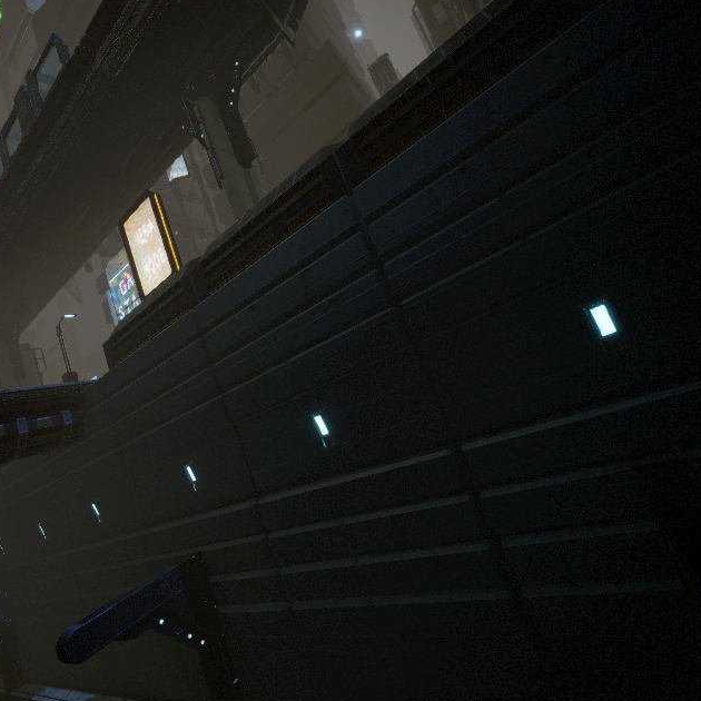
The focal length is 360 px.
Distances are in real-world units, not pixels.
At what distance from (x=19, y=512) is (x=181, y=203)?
22593mm

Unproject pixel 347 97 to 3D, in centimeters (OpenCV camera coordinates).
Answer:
(-16, -1408, 1975)

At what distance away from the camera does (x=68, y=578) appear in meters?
15.8

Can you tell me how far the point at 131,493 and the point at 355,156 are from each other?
13.9 metres

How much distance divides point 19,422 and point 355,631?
513 inches

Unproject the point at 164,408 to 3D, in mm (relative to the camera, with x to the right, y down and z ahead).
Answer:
(-6156, 1924, 11745)

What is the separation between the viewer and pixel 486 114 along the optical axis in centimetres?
650

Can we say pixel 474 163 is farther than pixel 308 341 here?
No

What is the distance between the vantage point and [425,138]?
7.08 metres

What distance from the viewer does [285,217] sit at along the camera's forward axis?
9.44 m

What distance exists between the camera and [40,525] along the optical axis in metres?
17.1

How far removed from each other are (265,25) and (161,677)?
24.9m

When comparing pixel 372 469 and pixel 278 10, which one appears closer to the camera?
pixel 372 469

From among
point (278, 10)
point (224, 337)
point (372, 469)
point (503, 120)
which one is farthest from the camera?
point (278, 10)

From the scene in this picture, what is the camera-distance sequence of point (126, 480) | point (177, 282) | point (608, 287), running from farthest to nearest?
point (126, 480)
point (177, 282)
point (608, 287)

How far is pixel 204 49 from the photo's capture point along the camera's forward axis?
14.6 m

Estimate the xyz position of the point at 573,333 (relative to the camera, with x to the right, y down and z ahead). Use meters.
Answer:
(3.88, -0.30, 6.21)

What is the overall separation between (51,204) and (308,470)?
21.0 meters

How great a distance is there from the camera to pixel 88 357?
42.8m

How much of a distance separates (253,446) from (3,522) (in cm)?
1976

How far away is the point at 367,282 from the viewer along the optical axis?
25.8 ft

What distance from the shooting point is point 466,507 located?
7054mm

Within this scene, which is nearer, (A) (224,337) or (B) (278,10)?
(A) (224,337)
